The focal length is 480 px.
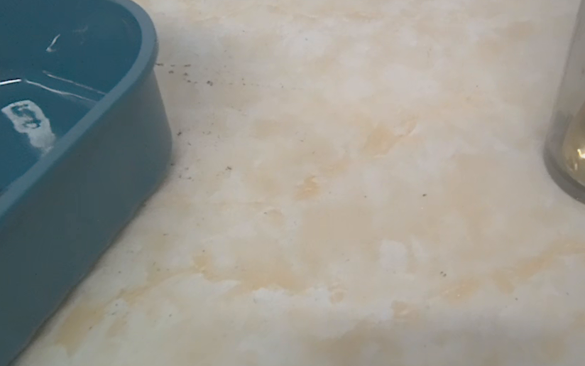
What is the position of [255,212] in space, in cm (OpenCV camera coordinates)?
(-1.5, 1.4, 23.0)

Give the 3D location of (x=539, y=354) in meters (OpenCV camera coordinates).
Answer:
(0.096, 0.063, 0.173)

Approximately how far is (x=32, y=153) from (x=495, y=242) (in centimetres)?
23.9

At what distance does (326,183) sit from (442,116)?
0.08m

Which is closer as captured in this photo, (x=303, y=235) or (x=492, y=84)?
(x=303, y=235)

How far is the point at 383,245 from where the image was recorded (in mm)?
210

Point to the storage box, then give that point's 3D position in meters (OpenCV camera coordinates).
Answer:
[21,270], at (-0.094, 0.029, 0.186)

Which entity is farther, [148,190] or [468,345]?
[148,190]

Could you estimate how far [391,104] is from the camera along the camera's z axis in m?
0.26

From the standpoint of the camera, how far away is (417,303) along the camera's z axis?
192 mm

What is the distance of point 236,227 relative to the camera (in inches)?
8.94

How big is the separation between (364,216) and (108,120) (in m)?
0.11

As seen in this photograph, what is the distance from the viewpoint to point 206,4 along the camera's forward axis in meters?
0.34

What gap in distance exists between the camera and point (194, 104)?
11.07 inches

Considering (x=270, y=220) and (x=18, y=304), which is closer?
(x=18, y=304)

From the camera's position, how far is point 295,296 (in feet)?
0.66

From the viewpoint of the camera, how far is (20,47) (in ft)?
0.96

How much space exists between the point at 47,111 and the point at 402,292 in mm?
219
